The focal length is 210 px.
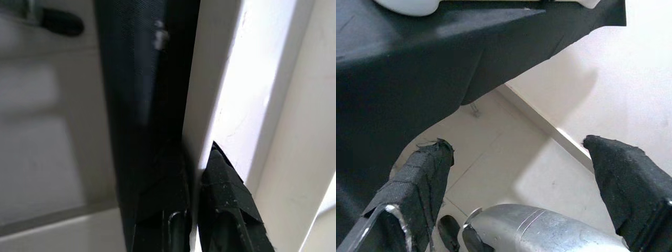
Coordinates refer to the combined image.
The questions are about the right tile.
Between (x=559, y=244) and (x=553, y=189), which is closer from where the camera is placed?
(x=559, y=244)

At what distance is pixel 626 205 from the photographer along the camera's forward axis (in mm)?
72

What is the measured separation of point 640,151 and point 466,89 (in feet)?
0.637

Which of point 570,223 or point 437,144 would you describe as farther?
point 570,223

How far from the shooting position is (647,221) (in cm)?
6.4

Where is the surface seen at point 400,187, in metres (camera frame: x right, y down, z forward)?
(-0.032, 0.019, 0.066)

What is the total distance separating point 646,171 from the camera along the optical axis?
0.225ft

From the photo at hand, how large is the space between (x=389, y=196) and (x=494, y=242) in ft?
0.947

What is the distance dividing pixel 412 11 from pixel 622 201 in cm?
16.5

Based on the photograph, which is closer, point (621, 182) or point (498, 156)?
point (621, 182)

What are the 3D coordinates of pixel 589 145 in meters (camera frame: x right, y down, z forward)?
(0.042, 0.010, 0.104)

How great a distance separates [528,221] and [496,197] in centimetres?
60.3

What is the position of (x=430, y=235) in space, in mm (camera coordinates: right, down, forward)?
(-28, 42, 80)

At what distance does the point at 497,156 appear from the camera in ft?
3.044

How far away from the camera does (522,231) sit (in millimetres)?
267

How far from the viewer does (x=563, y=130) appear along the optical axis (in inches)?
40.66

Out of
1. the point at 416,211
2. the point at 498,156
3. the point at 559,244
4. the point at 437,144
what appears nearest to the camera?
the point at 416,211

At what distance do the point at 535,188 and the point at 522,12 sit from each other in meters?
0.811

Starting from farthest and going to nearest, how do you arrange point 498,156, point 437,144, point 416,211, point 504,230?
point 498,156 → point 504,230 → point 437,144 → point 416,211

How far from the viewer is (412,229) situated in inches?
2.61

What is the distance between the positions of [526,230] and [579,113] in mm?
776

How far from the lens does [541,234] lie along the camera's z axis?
9.70 inches

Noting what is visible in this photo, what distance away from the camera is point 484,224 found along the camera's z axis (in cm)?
33.8
